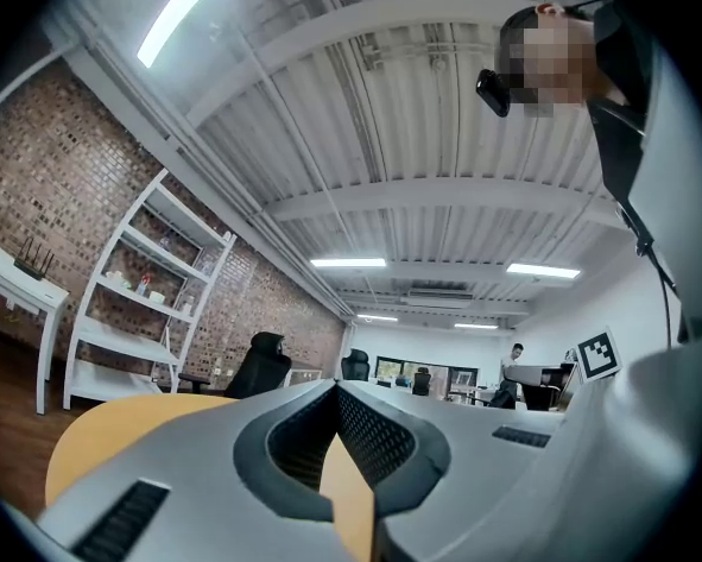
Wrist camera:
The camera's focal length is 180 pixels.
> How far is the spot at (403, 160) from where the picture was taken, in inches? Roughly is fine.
It's roughly 64 inches from the lens.
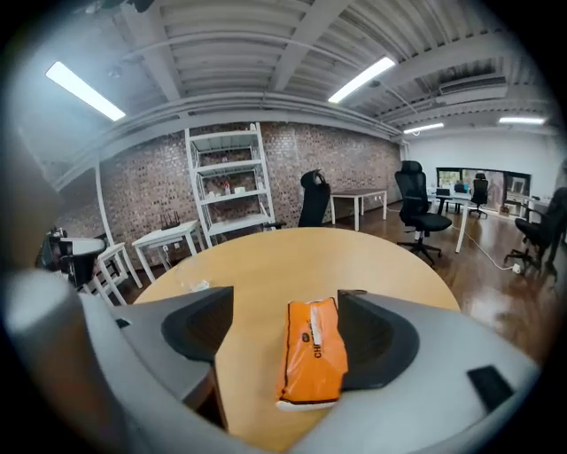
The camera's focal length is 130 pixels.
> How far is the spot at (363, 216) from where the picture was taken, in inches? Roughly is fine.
It's roughly 122 inches from the lens.
